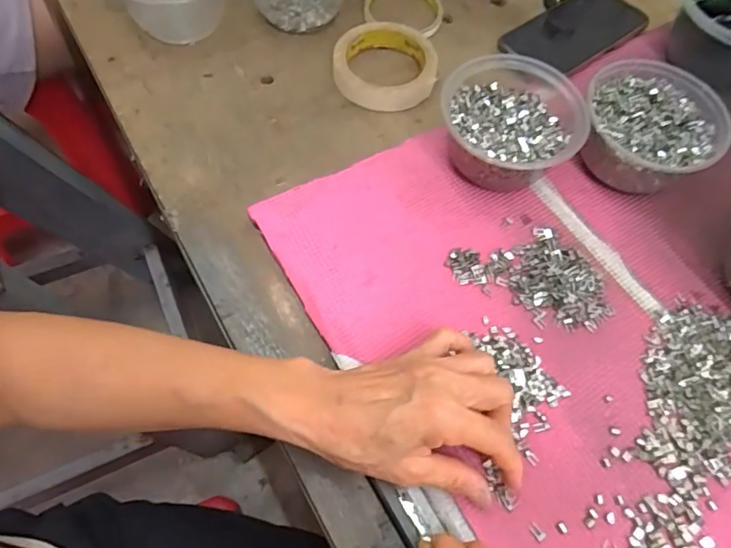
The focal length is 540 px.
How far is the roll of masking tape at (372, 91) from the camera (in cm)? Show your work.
Edges: (332, 67), (437, 67)
Actual size: about 10.1 cm
Apparent size = 437 - 332 = 105 px
Depth = focal length * actual size / apparent size = 540 * 10.1 / 105 = 51.9 cm
